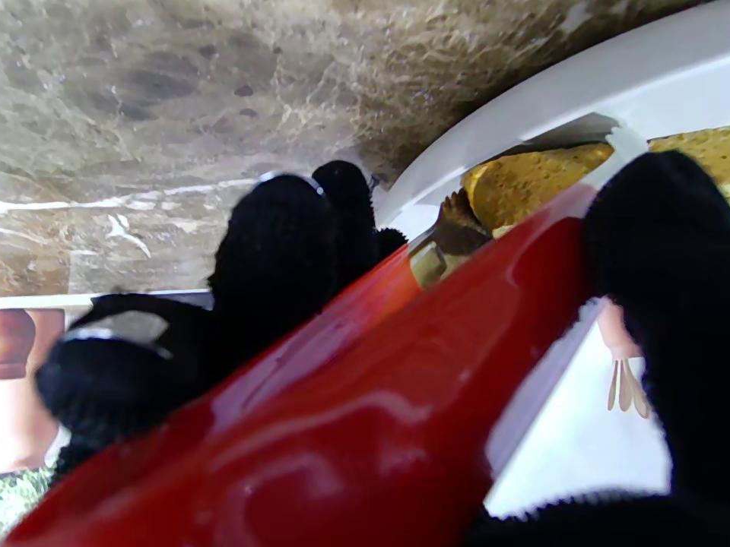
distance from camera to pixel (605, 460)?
about 58.6 cm

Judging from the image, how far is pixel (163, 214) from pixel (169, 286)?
about 16.6 cm

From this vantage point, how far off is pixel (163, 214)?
about 22.6 cm

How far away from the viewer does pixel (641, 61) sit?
about 11.7 cm

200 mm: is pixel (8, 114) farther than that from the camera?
no

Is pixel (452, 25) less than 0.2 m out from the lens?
yes

